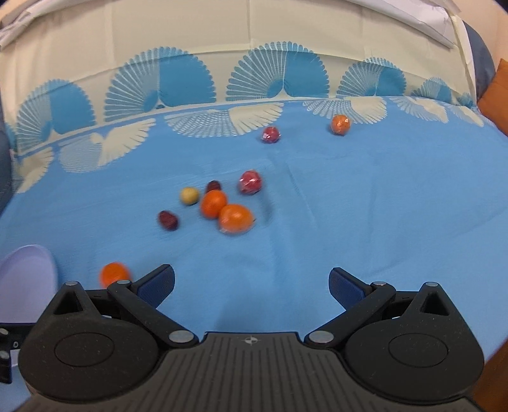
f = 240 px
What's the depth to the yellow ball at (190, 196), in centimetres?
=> The camera is 31.5 centimetres from the yellow ball at (190, 196).
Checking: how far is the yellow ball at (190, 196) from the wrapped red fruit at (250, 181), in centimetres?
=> Estimated: 8.4 centimetres.
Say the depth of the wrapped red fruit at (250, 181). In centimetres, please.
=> 32.1 centimetres from the camera.
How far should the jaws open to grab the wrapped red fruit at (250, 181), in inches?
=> I'd put it at 1.2 inches.
